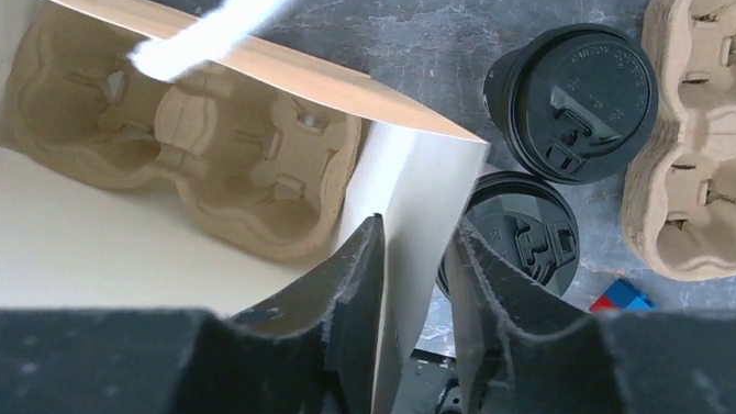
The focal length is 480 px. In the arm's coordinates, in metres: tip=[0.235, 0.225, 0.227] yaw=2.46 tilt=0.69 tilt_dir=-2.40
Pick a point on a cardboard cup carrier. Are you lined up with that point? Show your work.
Cardboard cup carrier: pixel (188, 144)
Where the gripper would land if lowered straight down: (415, 226)
Gap right in the picture ~ -0.117 m
Gap up in the picture ~ 0.007 m
Picture right, in the arm's axes = (cos(yaw), sin(yaw)) = (cos(2.46), sin(2.46)) = (-0.777, 0.630)
Picture up, in the arm's axes = (-sin(yaw), cos(yaw)) = (-0.630, -0.777)
Move = gap right * picture right + gap up * picture up = -0.117 * (-0.777, 0.630) + 0.007 * (-0.630, -0.777) = (0.086, -0.079) m
Goal = tip + move = (0.235, 0.225) + (0.086, -0.079) = (0.321, 0.146) m
Distance to move = sqrt(0.086**2 + (-0.079)**2) = 0.117 m
Lined up (within 0.02 m)? 0.117 >= 0.02, so no
